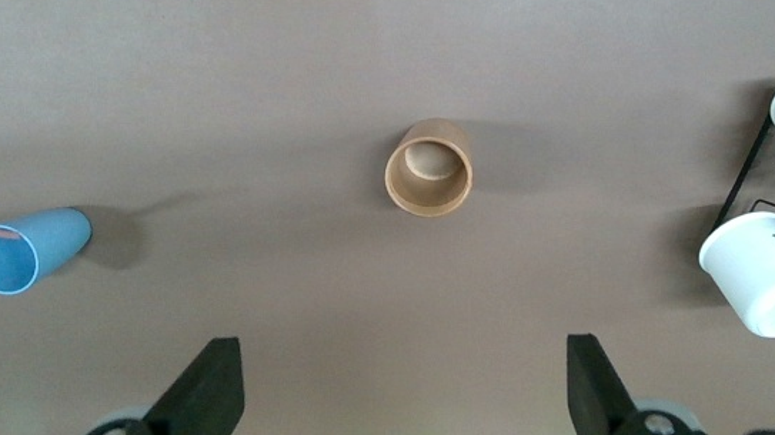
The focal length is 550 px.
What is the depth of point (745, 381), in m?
0.683
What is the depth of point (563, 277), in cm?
67.0
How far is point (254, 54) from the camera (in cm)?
63.8
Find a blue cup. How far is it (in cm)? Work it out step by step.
Position in the image: (50, 238)
Opposite edges: (25, 215), (43, 277)
Apparent span = √((43 - 25)² + (277 - 215)²) = 65 px
True span ≈ 7.4 cm
Depth = focal length · true span / apparent span = 550 · 7.4 / 65 = 62.6 cm
